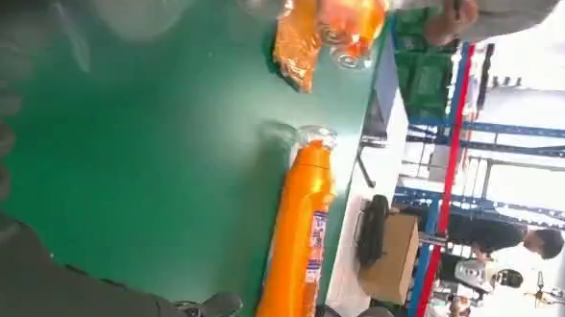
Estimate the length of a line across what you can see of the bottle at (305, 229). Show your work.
Actual size ≈ 6.9 cm
Endpoints: (276, 225), (324, 233)
Apparent size = √((324 − 276)² + (233 − 225)²) = 49 px
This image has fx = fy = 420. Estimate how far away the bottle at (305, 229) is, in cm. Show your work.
Depth = focal length × actual size / apparent size = 420 × 6.9 / 49 = 59.1 cm
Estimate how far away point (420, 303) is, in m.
2.303
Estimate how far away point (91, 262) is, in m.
0.304
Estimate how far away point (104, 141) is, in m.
0.294
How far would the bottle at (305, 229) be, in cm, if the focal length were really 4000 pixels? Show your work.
Depth = focal length × actual size / apparent size = 4000 × 6.9 / 49 = 563.3 cm
